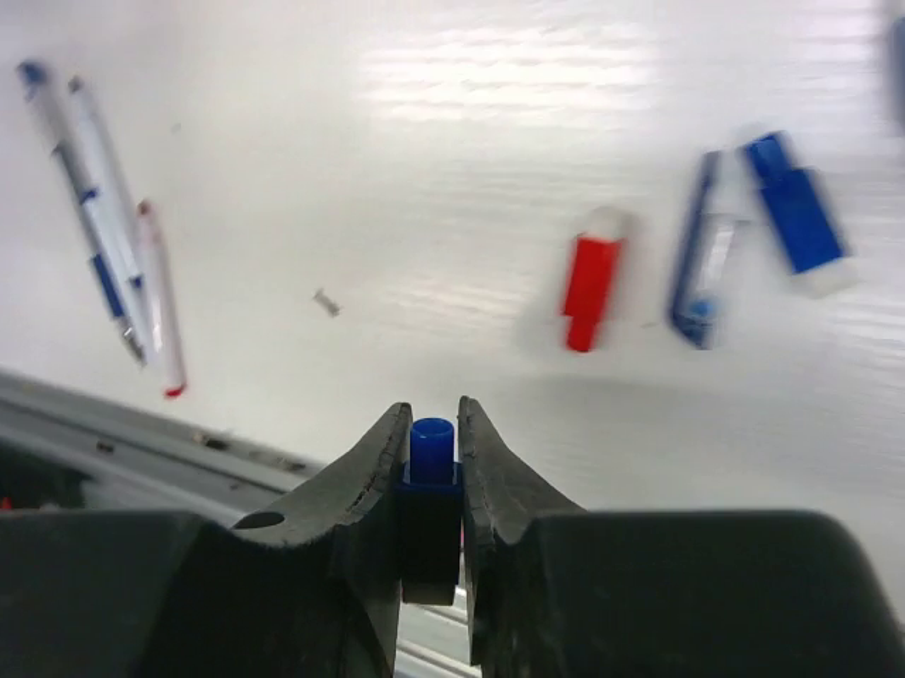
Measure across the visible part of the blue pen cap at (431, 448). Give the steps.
Physical size ≈ 1.3 cm
Opposite edges: (431, 483), (432, 418)
Apparent size = sqrt((432 - 431)^2 + (483 - 418)^2) = 65 px
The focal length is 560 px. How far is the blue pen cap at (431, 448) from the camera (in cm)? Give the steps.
Depth = focal length * physical size / apparent size = 560 * 1.3 / 65 = 11.2 cm
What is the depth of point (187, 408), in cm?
26.5
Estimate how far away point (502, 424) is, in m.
0.191
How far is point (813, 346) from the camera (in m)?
0.143
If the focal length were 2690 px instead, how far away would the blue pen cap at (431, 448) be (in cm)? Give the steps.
Depth = focal length * physical size / apparent size = 2690 * 1.3 / 65 = 53.8 cm
